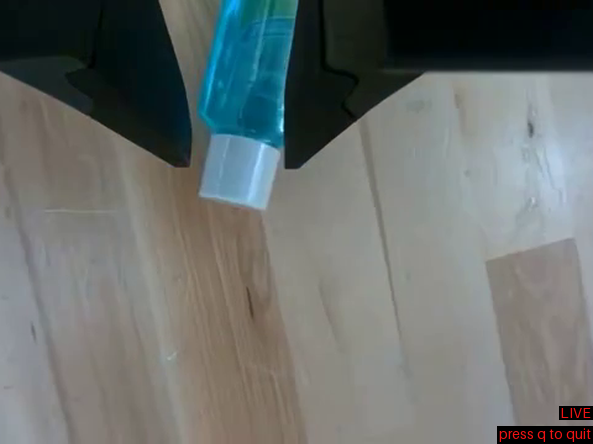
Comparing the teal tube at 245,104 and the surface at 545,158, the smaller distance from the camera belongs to the teal tube at 245,104.
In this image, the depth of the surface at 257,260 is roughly 14.0 centimetres.
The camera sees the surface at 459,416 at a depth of 16.3 centimetres.
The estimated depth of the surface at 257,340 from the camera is 14.1 centimetres.
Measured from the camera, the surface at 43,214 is 12.2 centimetres away.
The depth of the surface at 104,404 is 12.7 centimetres.
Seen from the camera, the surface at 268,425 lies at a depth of 14.2 centimetres.
